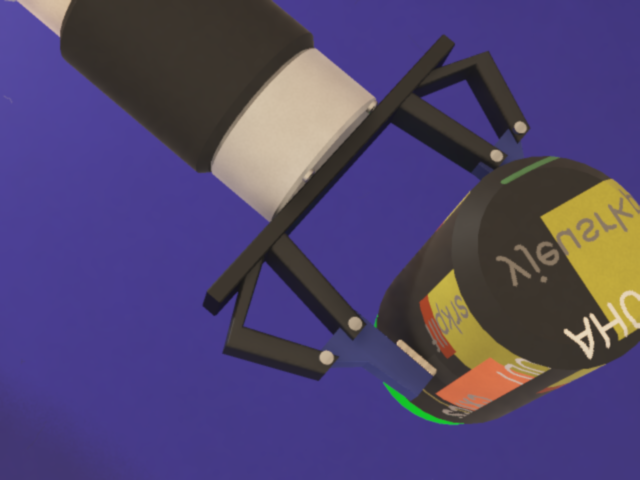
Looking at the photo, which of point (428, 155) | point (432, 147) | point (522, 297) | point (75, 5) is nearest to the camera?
point (522, 297)

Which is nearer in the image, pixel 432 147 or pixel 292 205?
pixel 292 205

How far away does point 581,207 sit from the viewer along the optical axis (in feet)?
1.096

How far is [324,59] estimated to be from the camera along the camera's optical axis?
0.382m

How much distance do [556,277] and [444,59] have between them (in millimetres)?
117

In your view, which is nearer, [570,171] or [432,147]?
[570,171]

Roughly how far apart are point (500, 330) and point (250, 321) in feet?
1.428

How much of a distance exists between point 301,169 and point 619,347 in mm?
114

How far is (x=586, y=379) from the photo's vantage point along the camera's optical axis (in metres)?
0.739

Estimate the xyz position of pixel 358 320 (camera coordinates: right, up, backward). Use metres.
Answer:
(0.013, -0.026, -0.366)

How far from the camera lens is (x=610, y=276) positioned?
0.329 metres

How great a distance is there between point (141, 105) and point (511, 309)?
0.143 m

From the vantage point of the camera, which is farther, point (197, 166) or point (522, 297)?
point (197, 166)

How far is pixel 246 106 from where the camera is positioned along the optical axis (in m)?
0.366

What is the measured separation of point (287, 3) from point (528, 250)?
0.484m

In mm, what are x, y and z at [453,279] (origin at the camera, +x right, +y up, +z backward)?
(39, -12, -328)

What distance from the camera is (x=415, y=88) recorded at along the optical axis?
397mm

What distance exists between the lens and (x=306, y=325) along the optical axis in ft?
2.440

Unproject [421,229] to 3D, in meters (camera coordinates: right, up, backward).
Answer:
(0.068, 0.007, -0.752)

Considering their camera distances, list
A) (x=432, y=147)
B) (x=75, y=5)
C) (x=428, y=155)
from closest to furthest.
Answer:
(x=75, y=5)
(x=432, y=147)
(x=428, y=155)

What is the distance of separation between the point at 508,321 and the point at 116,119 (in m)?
0.494

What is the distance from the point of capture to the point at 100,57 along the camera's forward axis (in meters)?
0.374

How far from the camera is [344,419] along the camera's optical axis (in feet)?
2.413
